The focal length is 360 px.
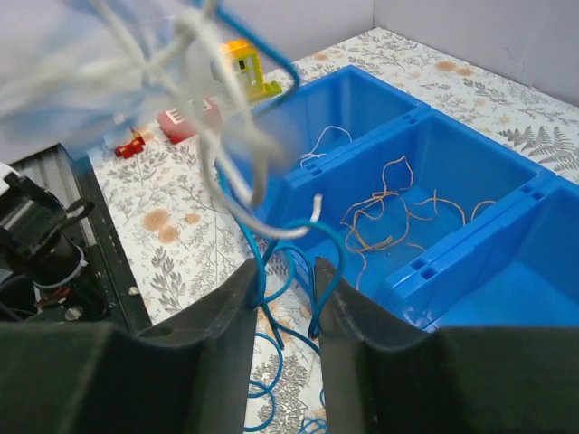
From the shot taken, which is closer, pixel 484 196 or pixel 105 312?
pixel 484 196

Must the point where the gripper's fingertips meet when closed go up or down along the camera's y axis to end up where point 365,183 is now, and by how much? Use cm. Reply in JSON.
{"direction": "up", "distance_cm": 6.4}

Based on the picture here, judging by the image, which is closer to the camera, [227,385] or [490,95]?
[227,385]

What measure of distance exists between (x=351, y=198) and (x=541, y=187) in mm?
186

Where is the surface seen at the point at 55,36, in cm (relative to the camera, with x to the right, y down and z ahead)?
(-37.3, -29.4, 56.0)

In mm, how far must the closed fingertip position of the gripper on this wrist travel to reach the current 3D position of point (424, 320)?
241

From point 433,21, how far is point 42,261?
0.788m

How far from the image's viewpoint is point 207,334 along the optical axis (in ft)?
0.234

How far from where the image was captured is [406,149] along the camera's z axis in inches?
16.62

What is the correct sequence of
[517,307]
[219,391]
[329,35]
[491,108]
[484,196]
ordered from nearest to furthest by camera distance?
[219,391] < [517,307] < [484,196] < [491,108] < [329,35]

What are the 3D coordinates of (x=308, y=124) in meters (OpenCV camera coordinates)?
(0.027, -0.141, 0.519)

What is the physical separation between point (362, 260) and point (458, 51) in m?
0.531

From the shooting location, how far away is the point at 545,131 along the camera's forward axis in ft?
1.744

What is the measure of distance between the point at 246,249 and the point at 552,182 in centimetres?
33.3

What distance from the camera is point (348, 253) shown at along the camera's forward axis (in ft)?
1.406

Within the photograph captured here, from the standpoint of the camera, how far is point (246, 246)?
460mm

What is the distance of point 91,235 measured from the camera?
51.9 cm

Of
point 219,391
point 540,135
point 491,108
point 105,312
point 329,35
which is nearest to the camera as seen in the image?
point 219,391

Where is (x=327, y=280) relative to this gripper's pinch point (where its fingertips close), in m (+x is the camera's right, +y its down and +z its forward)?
(0.013, 0.000, -0.036)

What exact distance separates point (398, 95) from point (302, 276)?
25.6 cm

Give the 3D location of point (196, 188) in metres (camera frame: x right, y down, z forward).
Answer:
(-0.143, -0.050, 0.545)

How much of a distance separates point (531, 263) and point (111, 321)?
1.582ft

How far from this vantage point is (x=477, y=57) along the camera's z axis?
665mm

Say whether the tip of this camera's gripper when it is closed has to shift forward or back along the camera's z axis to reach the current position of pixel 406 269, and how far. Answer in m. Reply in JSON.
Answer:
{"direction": "forward", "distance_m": 0.132}

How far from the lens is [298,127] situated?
51.4cm

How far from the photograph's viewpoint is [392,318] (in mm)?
84

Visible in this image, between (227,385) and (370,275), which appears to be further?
(370,275)
